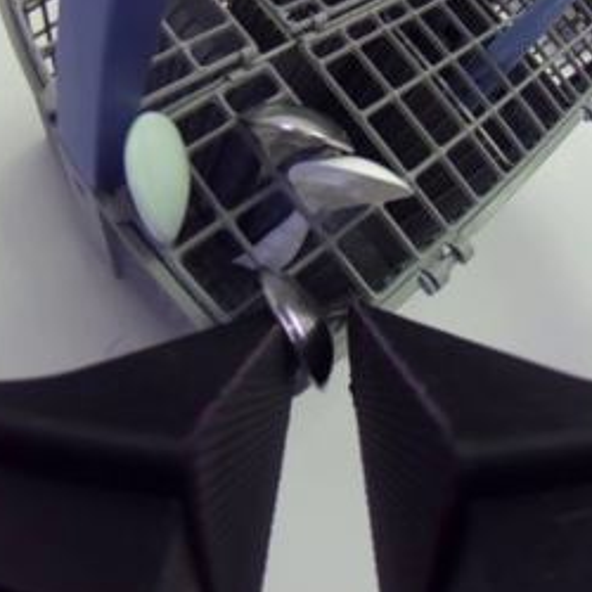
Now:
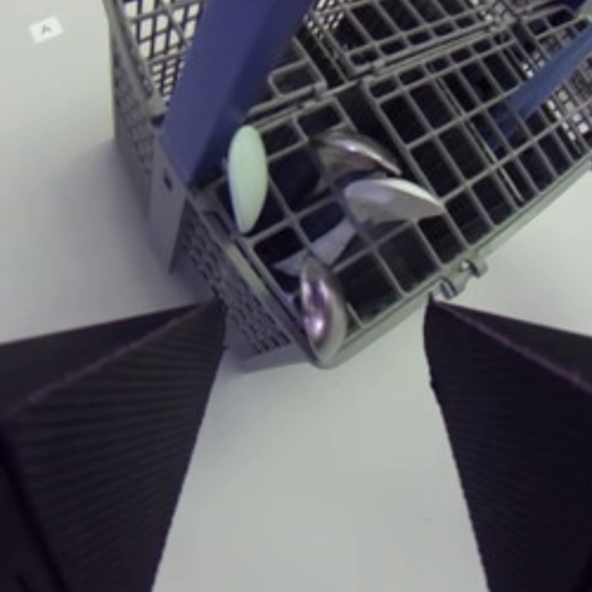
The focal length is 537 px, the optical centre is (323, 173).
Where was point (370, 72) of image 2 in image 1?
[311, 28]
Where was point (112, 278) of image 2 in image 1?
[65, 289]
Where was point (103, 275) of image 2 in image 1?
[53, 288]
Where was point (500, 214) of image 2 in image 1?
[483, 182]
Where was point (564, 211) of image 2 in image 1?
[559, 167]
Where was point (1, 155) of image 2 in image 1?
out of view
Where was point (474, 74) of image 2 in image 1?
[438, 20]
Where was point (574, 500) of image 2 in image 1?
on the gripper
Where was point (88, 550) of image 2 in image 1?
on the gripper
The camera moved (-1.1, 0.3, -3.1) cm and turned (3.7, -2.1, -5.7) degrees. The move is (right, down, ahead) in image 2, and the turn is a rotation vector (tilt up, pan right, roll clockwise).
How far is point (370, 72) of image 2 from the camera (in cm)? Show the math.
Match in image 1: (311, 28)
Lens distortion: small
With the camera's turn undone = (311, 28) rotated by (-3.7, 2.1, 5.7) degrees = (343, 65)
Disparity in x = 343 - 370 = -27 px
Pixels from centre = 343 - 323 = 20 px
Depth = (focal length * move right - pixels from centre * move ahead) / disparity = (537 * (-1.1) - 20 * (-3.1)) / (-27) = (-590.7 - (-62)) / (-27) = -528.7 / (-27) = 19.6 cm
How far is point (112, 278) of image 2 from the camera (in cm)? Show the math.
Match in image 1: (65, 289)
Lens distortion: too large to triangulate
Depth by eye ~ 24.5 cm
